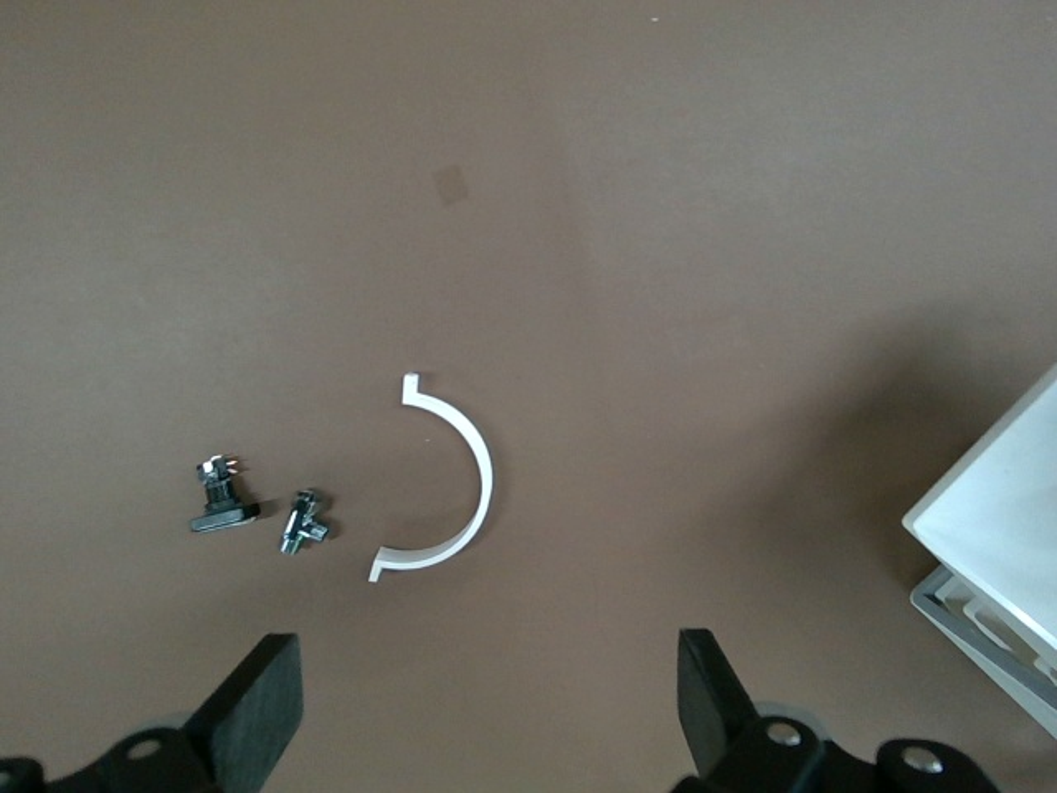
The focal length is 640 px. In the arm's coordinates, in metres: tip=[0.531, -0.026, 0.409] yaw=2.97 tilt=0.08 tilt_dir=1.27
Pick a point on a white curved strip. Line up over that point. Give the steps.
White curved strip: pixel (390, 557)
Spot straight below the gripper: (527, 397)
Gap right in the picture ≈ -0.126 m
Gap up in the picture ≈ -0.143 m
Picture right, in the arm's axes = (cos(yaw), sin(yaw)) = (cos(2.97), sin(2.97)) = (-0.985, 0.171)
Picture up, in the arm's axes = (-sin(yaw), cos(yaw)) = (-0.171, -0.985)
Move = gap right × picture right + gap up × picture up = -0.126 × (-0.985, 0.171) + (-0.143) × (-0.171, -0.985) = (0.149, 0.119) m
New position = tip + move = (0.531, -0.026) + (0.149, 0.119) = (0.680, 0.093) m
Distance to move = √(0.149² + 0.119²) = 0.191 m
Lined up before the move (within 0.02 m)? 0.191 ≥ 0.02, so no
